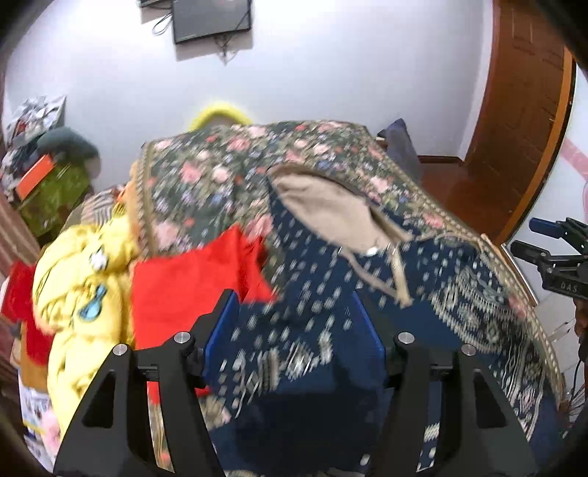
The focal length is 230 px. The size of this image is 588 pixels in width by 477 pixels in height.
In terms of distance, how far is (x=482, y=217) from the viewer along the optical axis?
49.59 inches

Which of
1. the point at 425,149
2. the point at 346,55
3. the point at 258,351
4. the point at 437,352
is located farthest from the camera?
the point at 425,149

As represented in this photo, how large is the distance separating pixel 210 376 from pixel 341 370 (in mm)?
199

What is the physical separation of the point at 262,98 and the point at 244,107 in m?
0.115

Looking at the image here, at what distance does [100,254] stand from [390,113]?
168.7cm

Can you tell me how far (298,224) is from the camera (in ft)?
1.236

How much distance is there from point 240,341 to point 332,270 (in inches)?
6.04

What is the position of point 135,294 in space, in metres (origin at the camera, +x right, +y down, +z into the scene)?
(-0.255, 0.093, 0.287)

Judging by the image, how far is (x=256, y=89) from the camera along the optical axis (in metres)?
1.049

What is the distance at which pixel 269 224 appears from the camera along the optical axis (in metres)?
0.424

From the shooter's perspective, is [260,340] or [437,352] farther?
[260,340]

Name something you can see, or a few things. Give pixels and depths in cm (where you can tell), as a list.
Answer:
- red cloth (190, 279): 33.0 cm
- wall (330, 74): 105.3 cm
- door (515, 139)
- floral bedspread (206, 172): 45.6 cm
- yellow garment (81, 279)

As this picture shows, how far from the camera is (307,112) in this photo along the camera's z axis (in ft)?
3.998

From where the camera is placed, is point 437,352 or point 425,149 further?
point 425,149

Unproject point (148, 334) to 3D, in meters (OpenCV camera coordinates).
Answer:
(-0.210, 0.141, 0.251)

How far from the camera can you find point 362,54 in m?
0.972

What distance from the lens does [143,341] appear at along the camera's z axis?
0.798 feet

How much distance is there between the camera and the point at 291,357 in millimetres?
232
